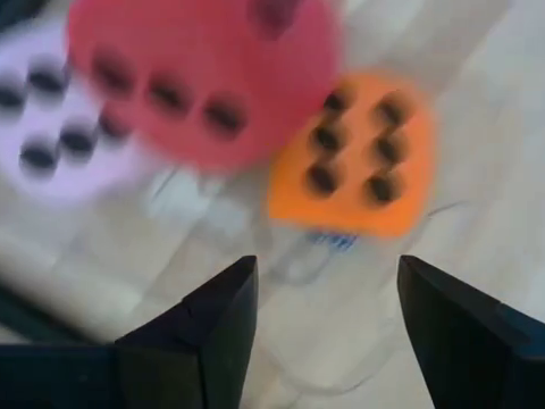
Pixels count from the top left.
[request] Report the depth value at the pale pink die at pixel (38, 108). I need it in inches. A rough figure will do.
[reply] ~7 in
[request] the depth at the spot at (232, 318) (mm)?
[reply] ~76 mm
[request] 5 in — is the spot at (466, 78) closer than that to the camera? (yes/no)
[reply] no
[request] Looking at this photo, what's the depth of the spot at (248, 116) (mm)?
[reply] ~144 mm
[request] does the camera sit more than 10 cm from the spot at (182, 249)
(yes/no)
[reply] yes
